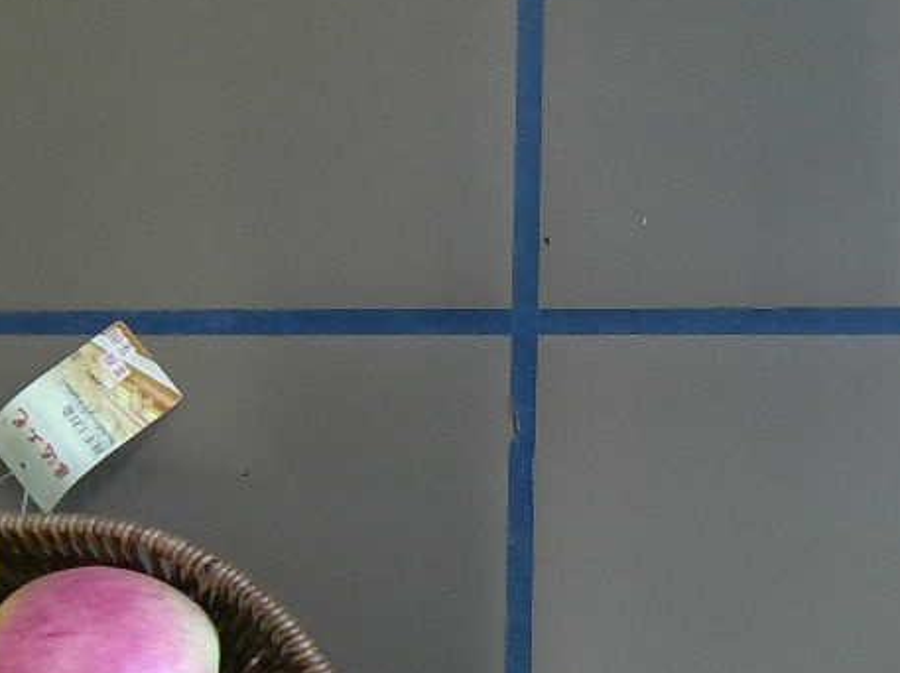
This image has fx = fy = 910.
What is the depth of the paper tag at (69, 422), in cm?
36.5
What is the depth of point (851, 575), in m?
0.340
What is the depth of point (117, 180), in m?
0.368
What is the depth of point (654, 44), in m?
0.347
